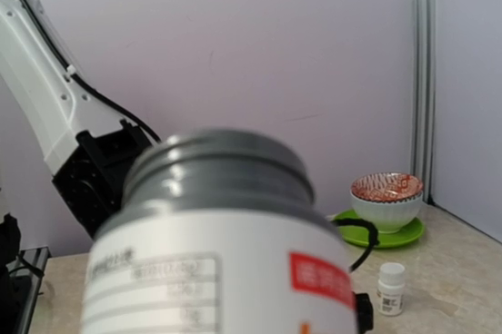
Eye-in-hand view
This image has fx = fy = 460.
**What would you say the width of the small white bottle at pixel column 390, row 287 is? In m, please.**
0.03m

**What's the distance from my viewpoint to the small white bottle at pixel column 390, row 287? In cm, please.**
51cm

